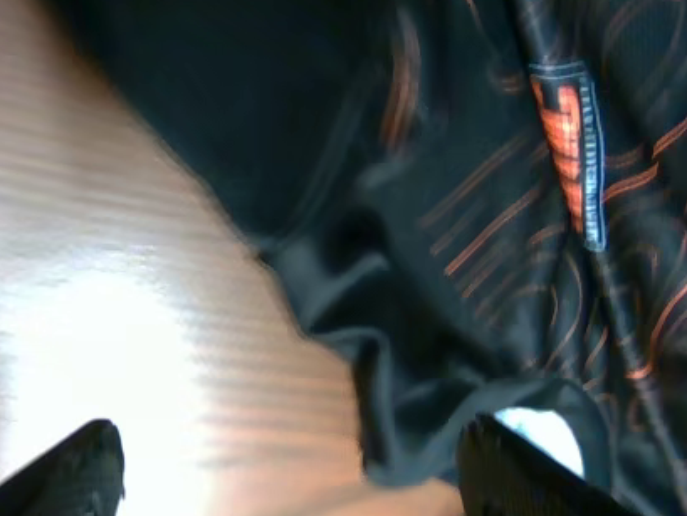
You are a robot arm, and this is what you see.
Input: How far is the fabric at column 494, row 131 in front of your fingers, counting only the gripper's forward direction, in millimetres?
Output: 107
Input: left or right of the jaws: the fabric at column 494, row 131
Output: right
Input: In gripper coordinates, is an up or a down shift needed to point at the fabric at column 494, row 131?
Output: up
